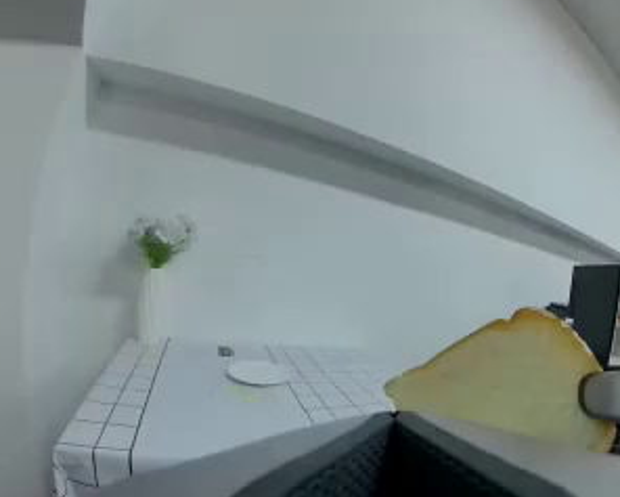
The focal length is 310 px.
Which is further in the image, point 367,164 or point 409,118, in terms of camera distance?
point 367,164

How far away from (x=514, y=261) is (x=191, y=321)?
1.452 metres

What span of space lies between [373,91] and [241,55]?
1.351 feet

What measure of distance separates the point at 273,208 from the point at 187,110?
0.396m

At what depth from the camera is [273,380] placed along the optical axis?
2.393ft

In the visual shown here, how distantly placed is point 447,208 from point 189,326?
1049 millimetres

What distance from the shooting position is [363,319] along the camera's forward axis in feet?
3.700

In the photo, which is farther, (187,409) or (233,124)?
(233,124)

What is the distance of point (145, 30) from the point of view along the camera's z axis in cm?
74.6

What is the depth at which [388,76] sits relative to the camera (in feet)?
3.182

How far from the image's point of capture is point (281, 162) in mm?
1022

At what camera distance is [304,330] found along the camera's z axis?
1064 millimetres

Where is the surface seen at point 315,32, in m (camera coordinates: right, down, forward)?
(-0.014, -0.660, 0.888)

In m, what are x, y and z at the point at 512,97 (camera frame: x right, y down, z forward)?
(0.886, -0.724, 1.181)

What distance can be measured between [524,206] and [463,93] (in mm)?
615

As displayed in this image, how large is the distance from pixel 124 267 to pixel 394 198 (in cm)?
91.3

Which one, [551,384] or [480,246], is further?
[480,246]

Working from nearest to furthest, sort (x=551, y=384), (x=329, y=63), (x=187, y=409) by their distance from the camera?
(x=551, y=384)
(x=187, y=409)
(x=329, y=63)

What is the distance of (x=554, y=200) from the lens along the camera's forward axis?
1.287 m

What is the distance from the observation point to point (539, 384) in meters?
0.132

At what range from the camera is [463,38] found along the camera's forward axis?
1083 mm

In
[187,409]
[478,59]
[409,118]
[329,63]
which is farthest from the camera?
[478,59]

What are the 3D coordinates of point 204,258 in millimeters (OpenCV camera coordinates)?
(-316, 29, 967)
